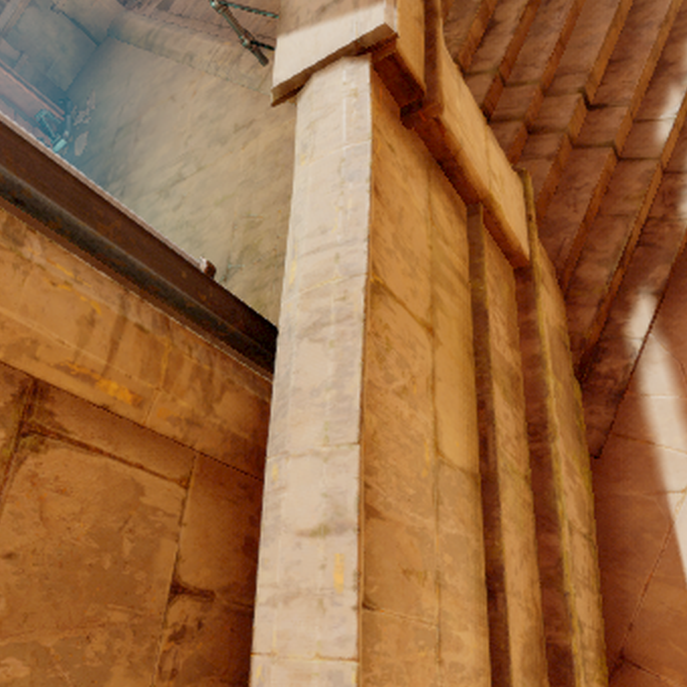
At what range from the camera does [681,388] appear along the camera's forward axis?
4.75 metres

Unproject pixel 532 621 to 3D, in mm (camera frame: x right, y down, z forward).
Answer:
(835, 1268, 2962)

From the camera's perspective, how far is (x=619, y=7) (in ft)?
18.9

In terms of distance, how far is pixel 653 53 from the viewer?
5.69m

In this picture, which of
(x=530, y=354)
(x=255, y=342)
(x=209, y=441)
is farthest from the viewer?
(x=530, y=354)

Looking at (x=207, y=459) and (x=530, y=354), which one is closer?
(x=207, y=459)

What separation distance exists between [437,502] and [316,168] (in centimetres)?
133

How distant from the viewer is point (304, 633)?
1.68 meters

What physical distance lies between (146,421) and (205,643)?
749 mm

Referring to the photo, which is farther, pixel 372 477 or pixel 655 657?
pixel 655 657

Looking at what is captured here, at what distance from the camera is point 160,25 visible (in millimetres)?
6789

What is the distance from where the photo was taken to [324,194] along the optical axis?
243 cm

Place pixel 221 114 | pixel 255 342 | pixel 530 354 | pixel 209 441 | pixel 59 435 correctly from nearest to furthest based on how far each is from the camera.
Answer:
pixel 59 435
pixel 209 441
pixel 255 342
pixel 530 354
pixel 221 114

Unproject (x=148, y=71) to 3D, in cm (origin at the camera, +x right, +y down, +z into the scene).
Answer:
(-200, -271, 656)

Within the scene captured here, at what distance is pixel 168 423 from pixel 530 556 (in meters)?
2.07

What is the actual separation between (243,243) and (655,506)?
3.22 meters

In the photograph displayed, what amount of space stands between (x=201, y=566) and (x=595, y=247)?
432cm

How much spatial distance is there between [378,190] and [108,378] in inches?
54.2

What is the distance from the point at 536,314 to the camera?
3.85m

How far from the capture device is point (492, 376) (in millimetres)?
3071

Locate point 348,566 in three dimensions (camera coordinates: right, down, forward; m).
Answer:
(0.01, 0.61, 1.73)

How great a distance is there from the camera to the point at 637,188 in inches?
211
